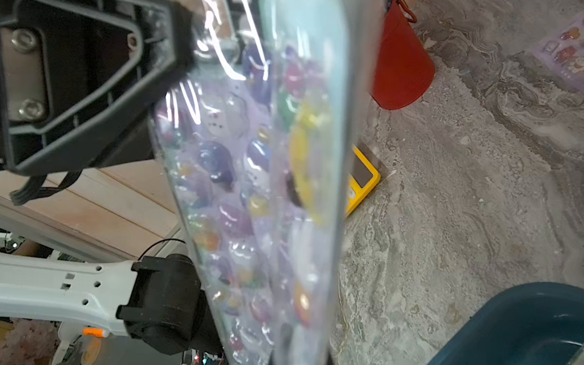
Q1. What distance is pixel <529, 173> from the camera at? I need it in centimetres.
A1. ~30.3 cm

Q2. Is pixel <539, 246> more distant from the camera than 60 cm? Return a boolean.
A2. False

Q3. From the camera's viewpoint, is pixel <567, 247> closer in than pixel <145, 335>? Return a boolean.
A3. True

